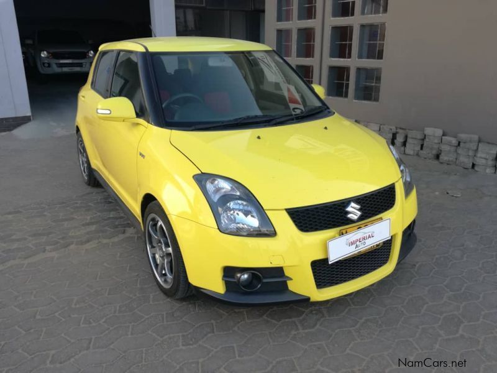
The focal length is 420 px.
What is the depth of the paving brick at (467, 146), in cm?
576.0
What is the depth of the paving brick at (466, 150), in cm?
581.2
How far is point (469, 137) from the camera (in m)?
5.770
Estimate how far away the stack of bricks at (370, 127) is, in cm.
699.2
